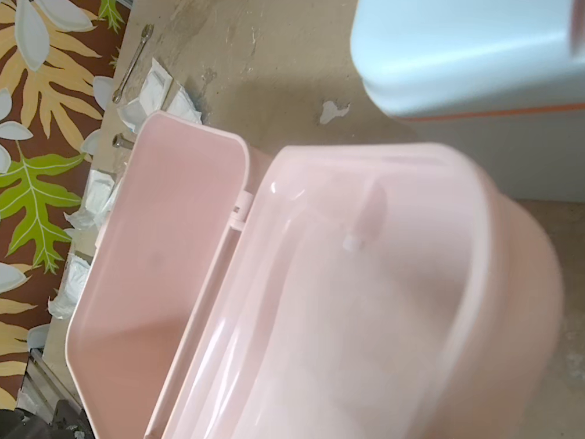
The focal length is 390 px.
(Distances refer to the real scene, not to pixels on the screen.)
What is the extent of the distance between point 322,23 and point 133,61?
444mm

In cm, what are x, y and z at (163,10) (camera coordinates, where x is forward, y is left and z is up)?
(65.6, 22.8, 34.2)

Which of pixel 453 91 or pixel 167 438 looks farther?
pixel 167 438

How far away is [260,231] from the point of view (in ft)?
0.555

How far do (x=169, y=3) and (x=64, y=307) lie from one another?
520mm

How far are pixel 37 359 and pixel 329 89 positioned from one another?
27.50 inches

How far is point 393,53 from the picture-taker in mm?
142

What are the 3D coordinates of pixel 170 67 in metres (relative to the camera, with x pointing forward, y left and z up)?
(0.589, 0.193, 0.223)

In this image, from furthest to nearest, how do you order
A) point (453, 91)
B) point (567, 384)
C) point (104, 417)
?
point (104, 417), point (567, 384), point (453, 91)

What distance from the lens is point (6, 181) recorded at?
655 mm

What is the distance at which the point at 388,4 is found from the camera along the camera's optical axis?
147mm

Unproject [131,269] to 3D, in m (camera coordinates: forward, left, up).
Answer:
(0.311, 0.136, -0.039)

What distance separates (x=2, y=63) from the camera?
0.642 metres

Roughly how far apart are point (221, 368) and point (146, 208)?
0.590 ft

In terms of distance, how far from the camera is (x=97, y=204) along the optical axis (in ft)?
2.100

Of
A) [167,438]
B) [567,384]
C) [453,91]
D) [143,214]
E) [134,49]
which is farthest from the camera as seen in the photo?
[134,49]

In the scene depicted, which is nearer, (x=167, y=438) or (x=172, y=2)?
(x=167, y=438)

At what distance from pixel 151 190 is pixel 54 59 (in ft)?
2.008

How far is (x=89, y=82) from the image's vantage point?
2.529 ft

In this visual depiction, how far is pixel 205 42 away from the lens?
536 mm

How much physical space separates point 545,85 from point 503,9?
0.023 m

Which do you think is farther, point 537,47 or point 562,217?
point 562,217

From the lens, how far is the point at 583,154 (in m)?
0.168
